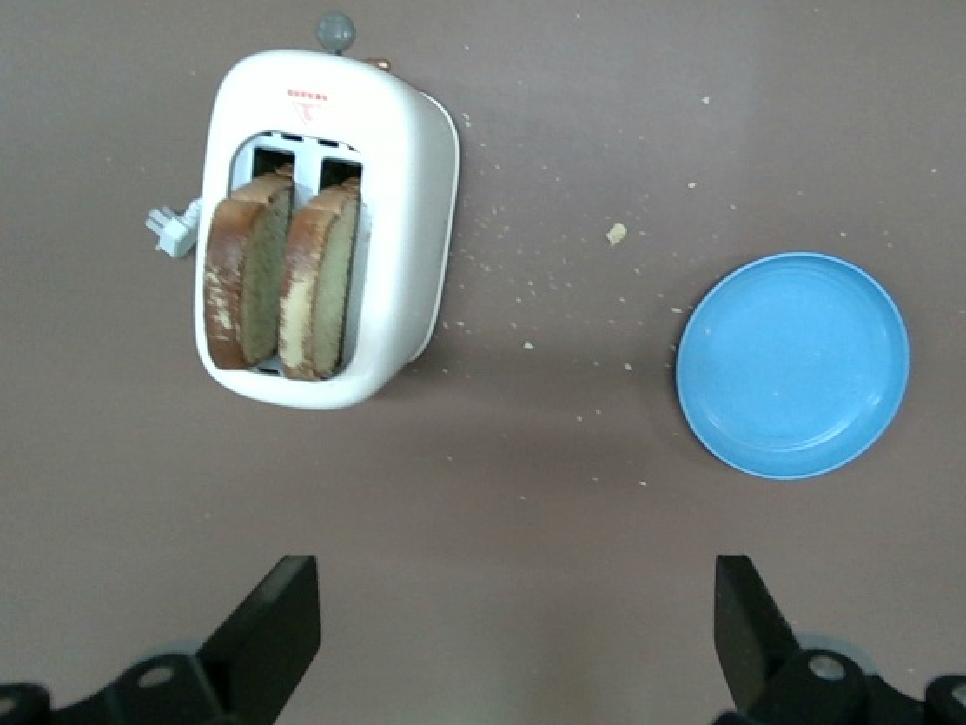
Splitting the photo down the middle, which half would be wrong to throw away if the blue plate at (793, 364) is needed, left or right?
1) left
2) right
2)

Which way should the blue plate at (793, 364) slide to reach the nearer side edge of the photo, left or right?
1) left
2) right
2)

